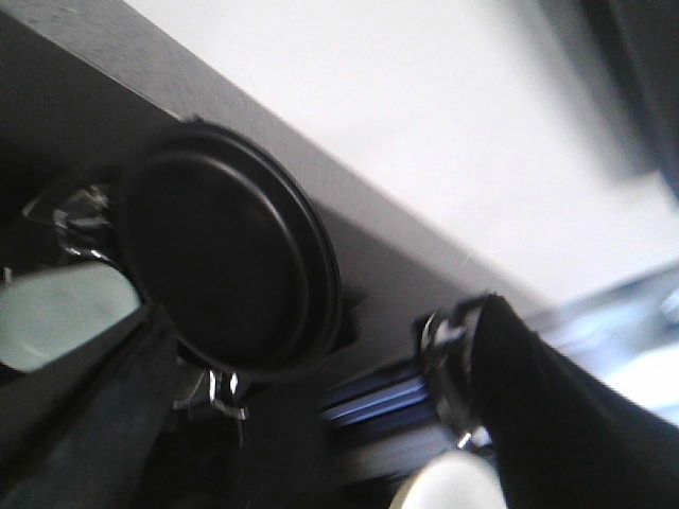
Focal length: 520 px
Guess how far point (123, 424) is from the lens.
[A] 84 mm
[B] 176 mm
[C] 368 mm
A

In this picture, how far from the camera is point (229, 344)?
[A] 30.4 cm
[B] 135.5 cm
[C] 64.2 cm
A

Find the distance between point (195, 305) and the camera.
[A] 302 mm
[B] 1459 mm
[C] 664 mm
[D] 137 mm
A

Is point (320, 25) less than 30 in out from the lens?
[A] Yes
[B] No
A

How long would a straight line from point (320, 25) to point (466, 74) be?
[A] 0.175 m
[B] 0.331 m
A

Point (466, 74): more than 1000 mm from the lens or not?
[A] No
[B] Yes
A

